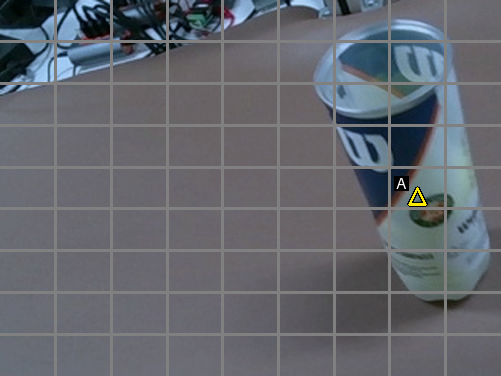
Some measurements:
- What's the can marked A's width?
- 7.1 cm wide.
